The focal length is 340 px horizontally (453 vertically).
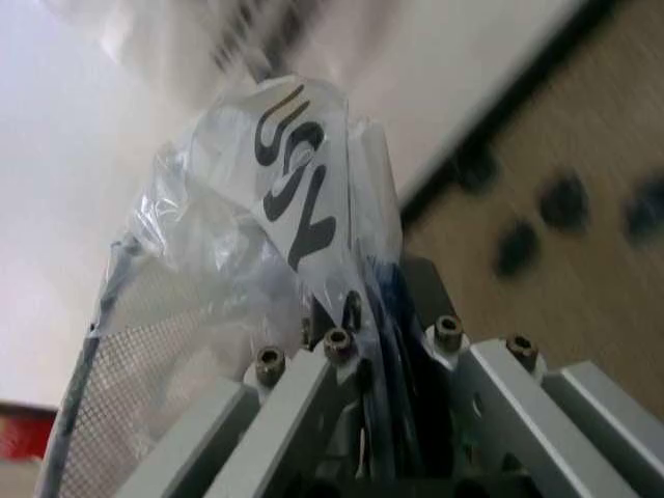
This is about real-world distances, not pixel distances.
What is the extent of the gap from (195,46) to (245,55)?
4.8 cm

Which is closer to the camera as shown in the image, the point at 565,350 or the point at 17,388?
the point at 565,350

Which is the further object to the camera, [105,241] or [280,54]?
[105,241]

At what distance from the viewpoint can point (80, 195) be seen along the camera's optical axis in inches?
16.24

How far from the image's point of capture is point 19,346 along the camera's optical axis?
551 millimetres

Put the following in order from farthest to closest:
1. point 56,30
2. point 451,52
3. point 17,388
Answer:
point 17,388 > point 451,52 > point 56,30

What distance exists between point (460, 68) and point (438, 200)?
14.9cm

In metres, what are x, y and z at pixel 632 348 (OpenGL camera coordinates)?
(0.286, -0.069, -0.314)

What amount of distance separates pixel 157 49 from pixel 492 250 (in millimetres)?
427

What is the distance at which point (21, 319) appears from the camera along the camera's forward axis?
51.6 centimetres

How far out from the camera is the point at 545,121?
0.431m

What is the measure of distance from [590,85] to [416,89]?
20.9cm

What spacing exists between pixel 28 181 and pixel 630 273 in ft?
2.153

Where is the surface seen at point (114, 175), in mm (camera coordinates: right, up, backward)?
(-259, 68, -405)

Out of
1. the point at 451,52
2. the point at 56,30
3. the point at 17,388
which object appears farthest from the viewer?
the point at 17,388

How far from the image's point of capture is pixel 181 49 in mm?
329

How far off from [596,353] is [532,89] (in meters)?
0.248

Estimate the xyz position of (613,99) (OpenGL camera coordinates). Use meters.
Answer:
(0.324, 0.129, -0.380)

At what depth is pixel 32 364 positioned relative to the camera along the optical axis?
1.919ft

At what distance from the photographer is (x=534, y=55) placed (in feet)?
1.316

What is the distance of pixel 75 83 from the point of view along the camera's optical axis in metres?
0.339

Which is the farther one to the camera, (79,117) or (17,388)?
(17,388)

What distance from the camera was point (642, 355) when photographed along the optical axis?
0.307 meters
